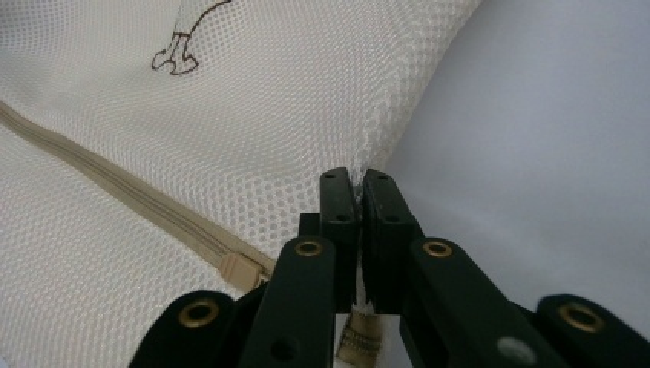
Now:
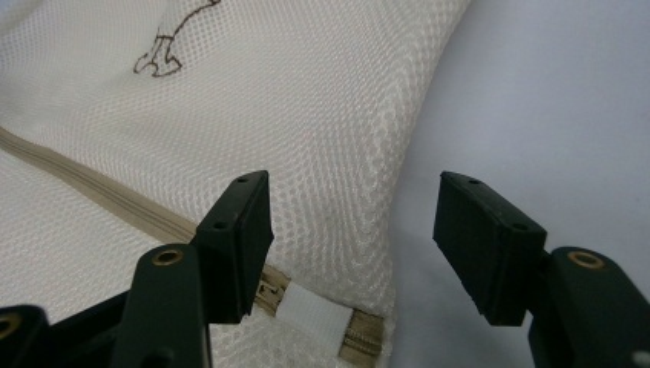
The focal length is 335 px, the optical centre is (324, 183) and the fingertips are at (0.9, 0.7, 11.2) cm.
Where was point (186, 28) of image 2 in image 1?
[202, 25]
